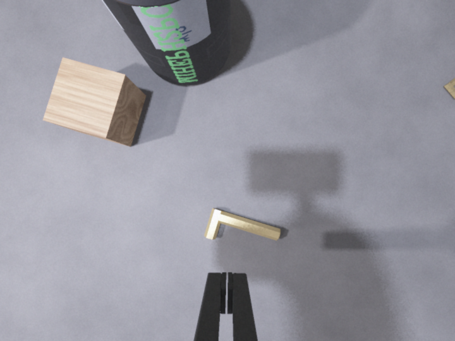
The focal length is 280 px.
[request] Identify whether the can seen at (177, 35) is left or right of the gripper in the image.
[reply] left
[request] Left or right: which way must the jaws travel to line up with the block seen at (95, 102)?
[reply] left
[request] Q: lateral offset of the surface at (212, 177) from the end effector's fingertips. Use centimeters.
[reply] left: 1.2cm
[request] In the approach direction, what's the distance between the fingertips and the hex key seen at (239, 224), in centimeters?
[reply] ~7.2cm
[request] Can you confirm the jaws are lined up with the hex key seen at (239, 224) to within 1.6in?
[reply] yes
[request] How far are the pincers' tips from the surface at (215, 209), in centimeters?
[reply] ~8.1cm
